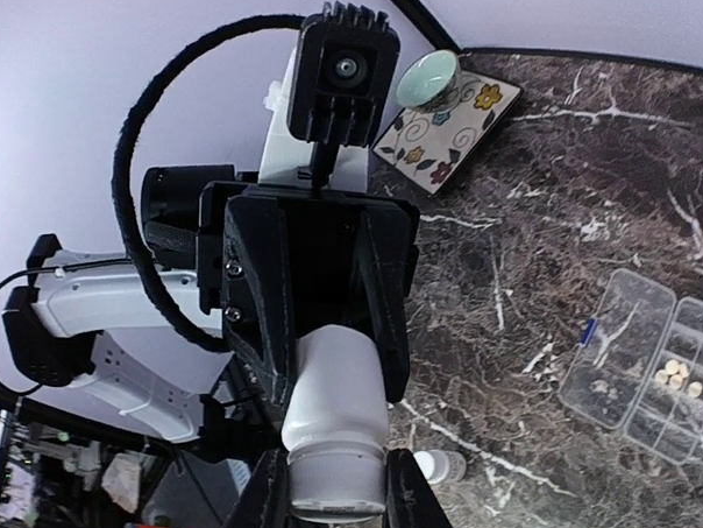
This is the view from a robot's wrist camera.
Can you tell how far the surface at (612,410) is from the camera?
~279 millimeters
What depth does the camera see the surface at (430,48) at?
~694 millimeters
Check which of the surface at (241,159) and the surface at (502,372) is farther from the camera.
the surface at (241,159)
For the surface at (36,2) and the surface at (28,335), whose distance to the camera is larger?
the surface at (36,2)
Estimate the distance that separates the surface at (28,335) and the surface at (241,159).
~442 millimeters
Tell me the distance from the viewpoint to the surface at (452,163).
~532 millimeters
What's the spatial distance between the surface at (612,410) and the surface at (36,2)?
~840 millimeters
Estimate the distance that separates the surface at (452,163) and the surface at (502,372).
~294 millimeters
